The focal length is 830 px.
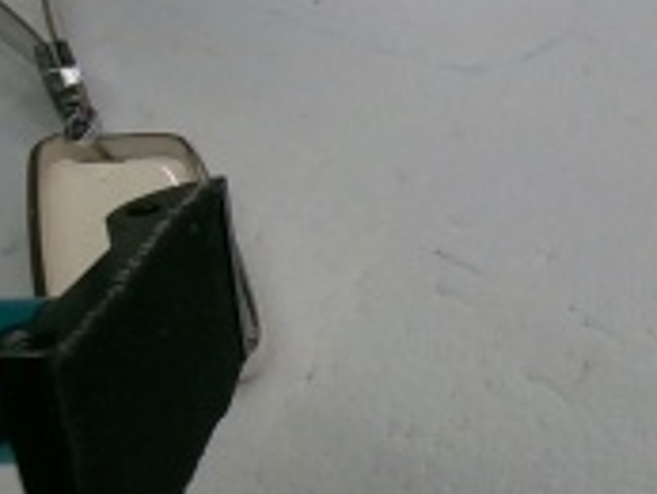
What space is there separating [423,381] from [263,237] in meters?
0.055

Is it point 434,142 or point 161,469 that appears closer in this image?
point 161,469

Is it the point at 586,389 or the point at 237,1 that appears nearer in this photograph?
the point at 586,389

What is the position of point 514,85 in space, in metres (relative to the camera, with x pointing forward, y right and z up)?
(0.231, 0.053, 0.046)

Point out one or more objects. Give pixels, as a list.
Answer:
- fob (89,203)

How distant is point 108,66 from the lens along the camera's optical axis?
0.251 meters

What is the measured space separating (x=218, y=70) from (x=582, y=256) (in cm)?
11.9

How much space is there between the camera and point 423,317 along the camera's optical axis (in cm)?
18.0

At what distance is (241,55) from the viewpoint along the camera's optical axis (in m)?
0.249

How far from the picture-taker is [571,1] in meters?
0.257

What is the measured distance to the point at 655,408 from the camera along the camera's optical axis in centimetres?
15.8

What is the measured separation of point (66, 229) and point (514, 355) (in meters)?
0.095

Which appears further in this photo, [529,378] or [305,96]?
[305,96]

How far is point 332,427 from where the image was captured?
165 millimetres

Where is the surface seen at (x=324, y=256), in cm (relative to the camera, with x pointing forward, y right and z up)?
(19.5, 0.0, -0.2)

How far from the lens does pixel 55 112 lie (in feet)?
0.780

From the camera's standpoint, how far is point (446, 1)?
261 millimetres

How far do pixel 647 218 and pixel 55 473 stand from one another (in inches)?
6.15
